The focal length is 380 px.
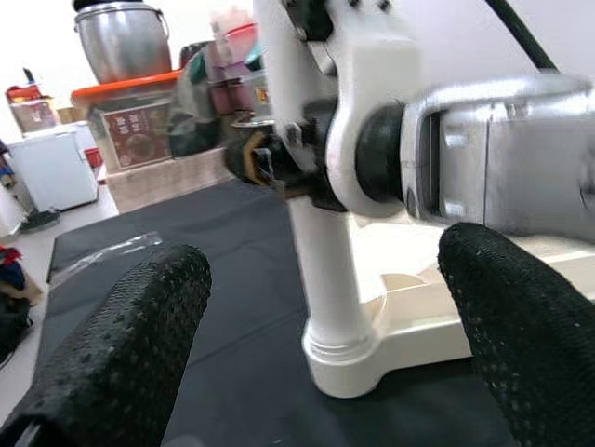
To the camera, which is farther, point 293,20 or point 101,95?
point 101,95

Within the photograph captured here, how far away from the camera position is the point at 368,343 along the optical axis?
0.837 ft

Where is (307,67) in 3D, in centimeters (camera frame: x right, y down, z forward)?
(0.3, -7.6, 18.6)

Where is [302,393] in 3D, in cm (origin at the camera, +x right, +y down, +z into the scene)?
(0.1, 12.3, 26.9)

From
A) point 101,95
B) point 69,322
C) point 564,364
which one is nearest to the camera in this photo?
point 564,364

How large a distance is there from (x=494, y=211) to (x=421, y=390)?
0.18 metres

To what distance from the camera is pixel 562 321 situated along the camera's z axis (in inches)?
2.48

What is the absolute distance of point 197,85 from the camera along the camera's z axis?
1.25 metres

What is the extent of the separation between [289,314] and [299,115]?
0.22 meters

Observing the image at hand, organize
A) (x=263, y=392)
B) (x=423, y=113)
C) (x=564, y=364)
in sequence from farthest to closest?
1. (x=263, y=392)
2. (x=423, y=113)
3. (x=564, y=364)

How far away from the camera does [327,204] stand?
20.1cm

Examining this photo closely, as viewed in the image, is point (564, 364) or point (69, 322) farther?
point (69, 322)

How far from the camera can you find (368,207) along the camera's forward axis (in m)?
0.17

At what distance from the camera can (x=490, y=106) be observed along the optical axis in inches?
4.41

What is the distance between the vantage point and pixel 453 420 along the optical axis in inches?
9.13

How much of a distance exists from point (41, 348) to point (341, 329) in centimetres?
32.5

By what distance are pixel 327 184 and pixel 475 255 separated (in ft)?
0.36

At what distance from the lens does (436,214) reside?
0.13 meters

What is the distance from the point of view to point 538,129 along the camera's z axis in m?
0.10

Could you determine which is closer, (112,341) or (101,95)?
(112,341)

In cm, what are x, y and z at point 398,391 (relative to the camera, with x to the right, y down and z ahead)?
(6.7, 11.7, 25.9)

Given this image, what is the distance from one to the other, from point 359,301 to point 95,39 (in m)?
1.27
